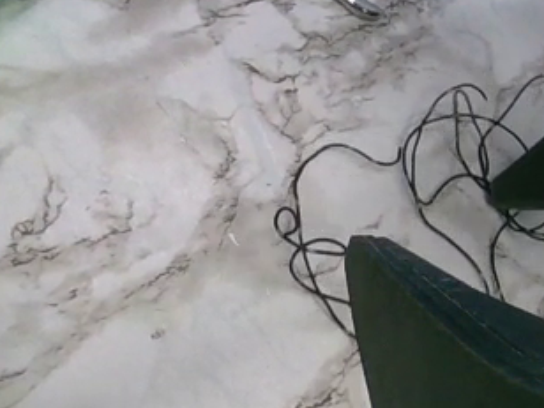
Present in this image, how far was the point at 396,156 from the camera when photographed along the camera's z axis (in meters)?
0.34

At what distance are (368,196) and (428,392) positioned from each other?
0.726 ft

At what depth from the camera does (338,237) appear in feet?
1.03

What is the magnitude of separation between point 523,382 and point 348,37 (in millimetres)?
288

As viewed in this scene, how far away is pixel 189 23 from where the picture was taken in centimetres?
30.3

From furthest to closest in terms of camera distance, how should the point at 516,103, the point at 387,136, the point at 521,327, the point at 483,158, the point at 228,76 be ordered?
1. the point at 516,103
2. the point at 483,158
3. the point at 387,136
4. the point at 228,76
5. the point at 521,327

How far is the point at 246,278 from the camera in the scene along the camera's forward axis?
0.929 ft

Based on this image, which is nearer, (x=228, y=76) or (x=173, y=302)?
(x=173, y=302)

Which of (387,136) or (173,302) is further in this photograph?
(387,136)

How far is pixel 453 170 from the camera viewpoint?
36.2 centimetres

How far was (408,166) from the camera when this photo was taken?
0.35 meters

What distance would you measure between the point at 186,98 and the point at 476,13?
202 millimetres

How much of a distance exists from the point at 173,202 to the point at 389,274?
16.1 centimetres

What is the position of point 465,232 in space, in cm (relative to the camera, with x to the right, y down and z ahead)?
(9.3, 1.3, 35.4)

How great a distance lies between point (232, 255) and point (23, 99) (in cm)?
10.3

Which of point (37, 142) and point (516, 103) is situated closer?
point (37, 142)

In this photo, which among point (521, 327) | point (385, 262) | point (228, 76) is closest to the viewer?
point (521, 327)

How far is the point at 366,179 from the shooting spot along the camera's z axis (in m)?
0.33

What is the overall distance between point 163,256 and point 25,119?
0.07m

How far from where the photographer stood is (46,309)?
238 millimetres

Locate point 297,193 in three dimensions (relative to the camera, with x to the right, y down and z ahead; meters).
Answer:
(0.011, -0.005, 0.308)

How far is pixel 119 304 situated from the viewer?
25.2 centimetres

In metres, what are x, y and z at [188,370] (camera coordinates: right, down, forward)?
(-0.032, 0.062, 0.260)
